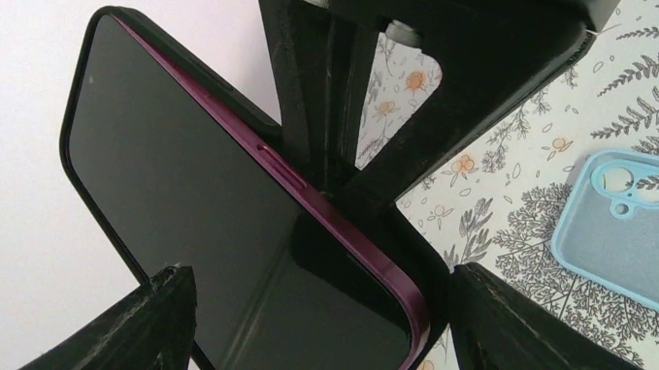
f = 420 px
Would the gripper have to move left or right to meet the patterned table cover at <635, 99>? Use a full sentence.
Horizontally, the patterned table cover is offset from the gripper to the right.
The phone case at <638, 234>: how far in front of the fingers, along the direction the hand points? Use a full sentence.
The approach-axis offset between the TCP and the phone case at <638, 234> is 4.4 inches.
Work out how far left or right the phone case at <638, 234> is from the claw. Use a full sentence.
To line the gripper up with the phone case at <638, 234>, it needs to move 6.8 inches to the right.
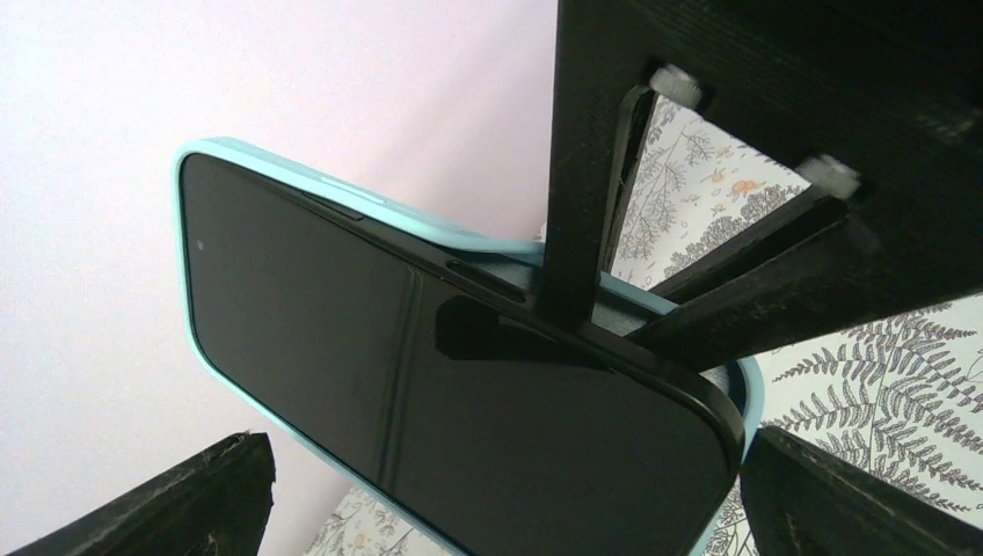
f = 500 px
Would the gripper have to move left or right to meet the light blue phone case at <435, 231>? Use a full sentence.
Horizontally, the light blue phone case at <435, 231> is offset from the gripper to the left.
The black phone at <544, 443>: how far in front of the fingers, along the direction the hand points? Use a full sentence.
The approach-axis offset between the TCP and the black phone is 0.5 inches.
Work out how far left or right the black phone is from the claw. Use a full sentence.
To line the gripper up with the black phone, it needs to move 0.4 inches to the right.
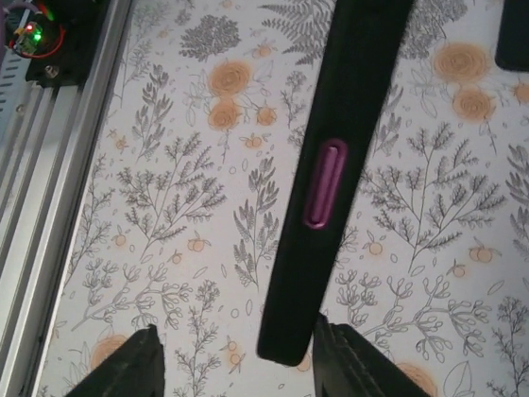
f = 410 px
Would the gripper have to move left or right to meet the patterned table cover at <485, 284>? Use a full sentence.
Horizontally, the patterned table cover is offset from the gripper to the right.
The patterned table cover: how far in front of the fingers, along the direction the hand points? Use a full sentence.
The approach-axis offset between the TCP and the patterned table cover is 5.9 inches.
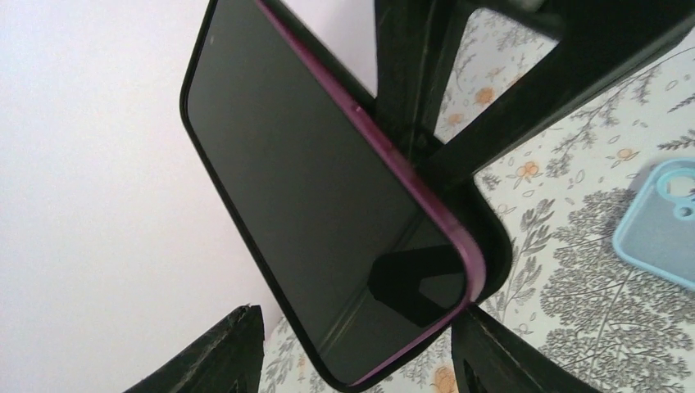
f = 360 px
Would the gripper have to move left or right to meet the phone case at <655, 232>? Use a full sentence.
Horizontally, the phone case at <655, 232> is offset from the gripper to the right.
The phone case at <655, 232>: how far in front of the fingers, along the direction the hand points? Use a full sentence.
The approach-axis offset between the TCP and the phone case at <655, 232> is 4.9 inches.
